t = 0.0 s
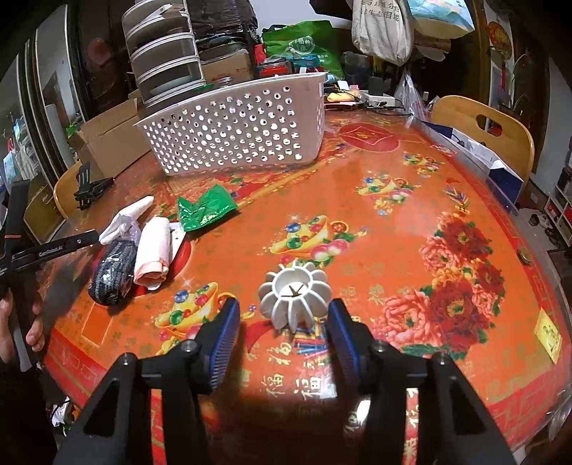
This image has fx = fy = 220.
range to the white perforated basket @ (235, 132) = 248 millimeters.
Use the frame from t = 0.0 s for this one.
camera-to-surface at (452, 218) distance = 179 millimeters.
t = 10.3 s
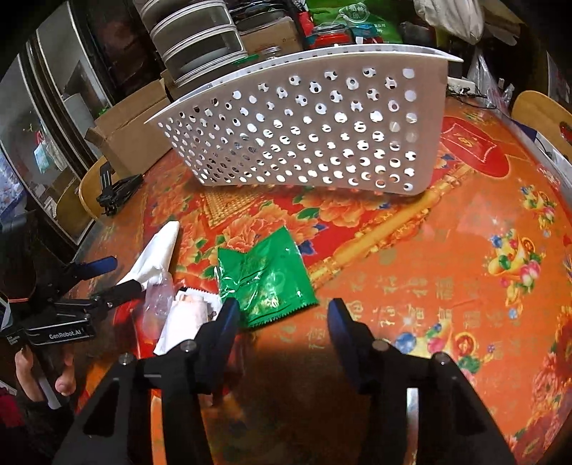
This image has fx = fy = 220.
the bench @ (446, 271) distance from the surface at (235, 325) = 142 millimeters.
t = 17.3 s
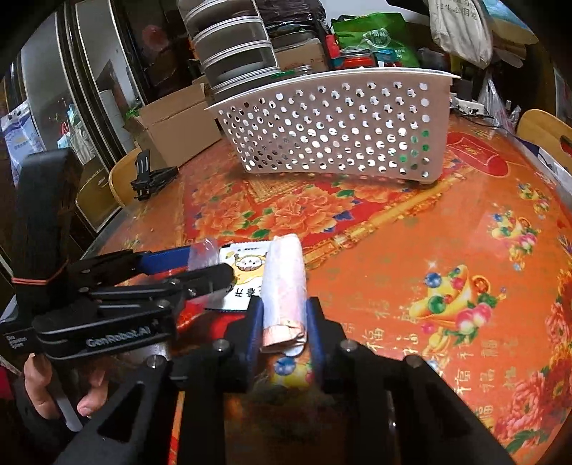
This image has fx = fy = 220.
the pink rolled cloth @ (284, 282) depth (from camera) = 127 millimeters.
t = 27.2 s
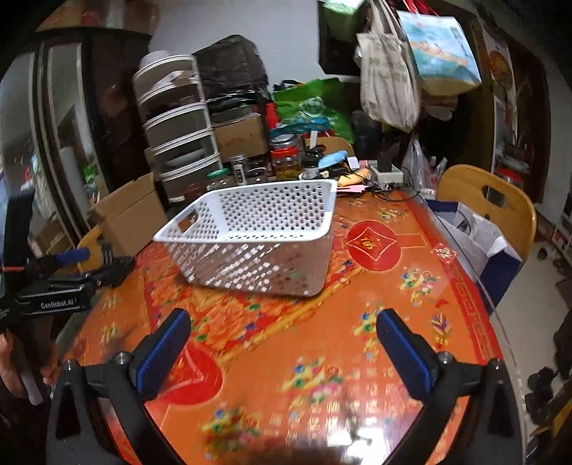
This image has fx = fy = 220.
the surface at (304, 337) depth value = 281 millimeters.
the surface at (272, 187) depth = 446 millimeters.
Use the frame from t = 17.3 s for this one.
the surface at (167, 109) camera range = 424 millimeters.
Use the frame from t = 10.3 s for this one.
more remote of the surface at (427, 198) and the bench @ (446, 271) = The surface at (427, 198).
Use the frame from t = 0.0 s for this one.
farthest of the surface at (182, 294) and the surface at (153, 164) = The surface at (153, 164).
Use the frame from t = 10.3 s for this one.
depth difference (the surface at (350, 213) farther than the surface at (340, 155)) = 29 millimeters.
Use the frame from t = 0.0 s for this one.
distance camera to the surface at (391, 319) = 127 millimeters.
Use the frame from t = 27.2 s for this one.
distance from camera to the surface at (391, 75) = 526 millimeters.
